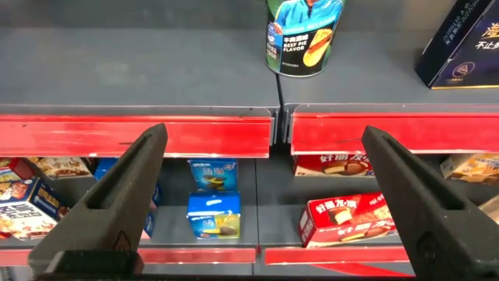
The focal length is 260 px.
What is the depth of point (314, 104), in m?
0.24
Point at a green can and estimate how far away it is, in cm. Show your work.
Location: (303, 35)
Edge pixels: (267, 38), (332, 38)
Apparent size = 332 - 267 = 65 px
Physical size ≈ 6.2 cm
Distance from the camera = focal length · physical size / apparent size = 260 · 6.2 / 65 = 24.8 cm
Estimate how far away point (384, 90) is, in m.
0.25
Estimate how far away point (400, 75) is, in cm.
26.4
